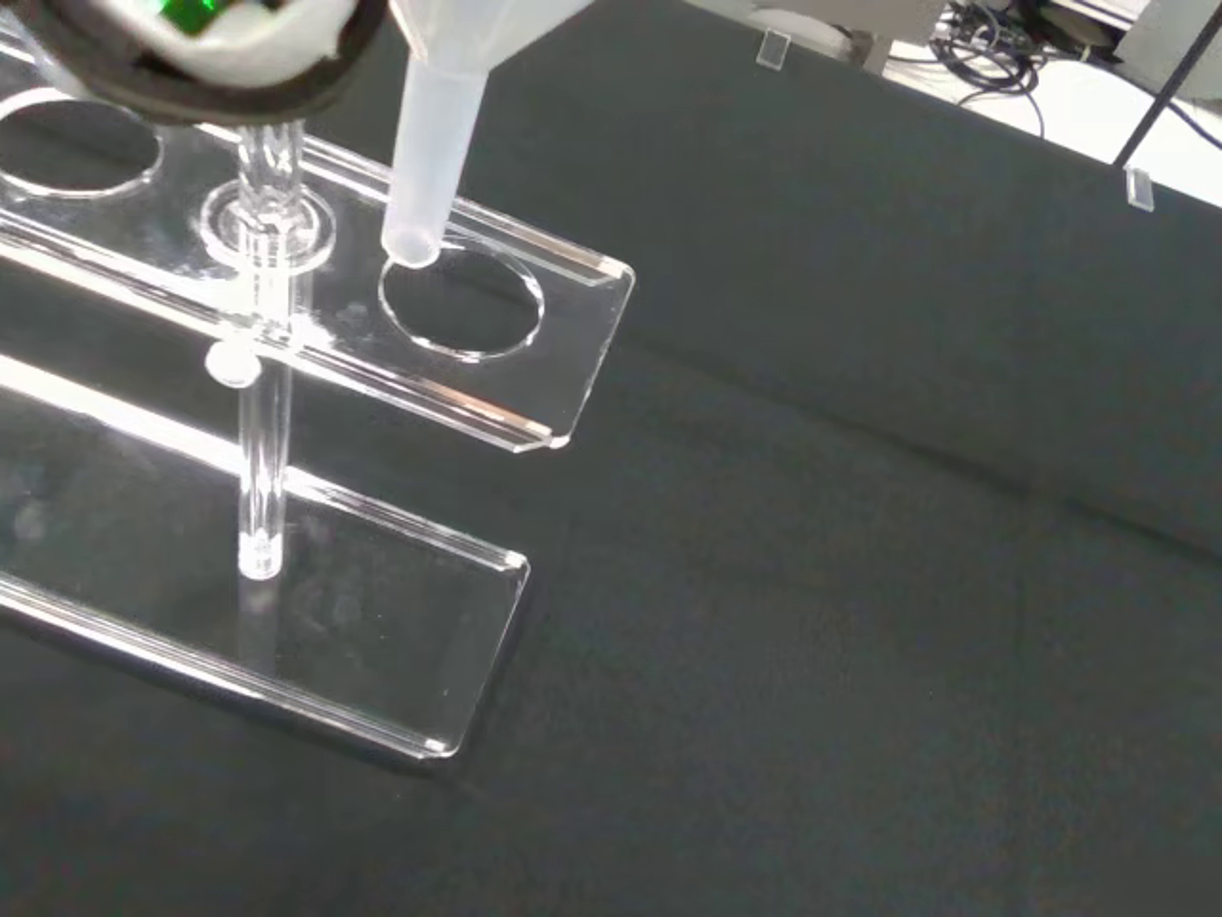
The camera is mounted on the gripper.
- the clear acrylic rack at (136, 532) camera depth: 461 mm
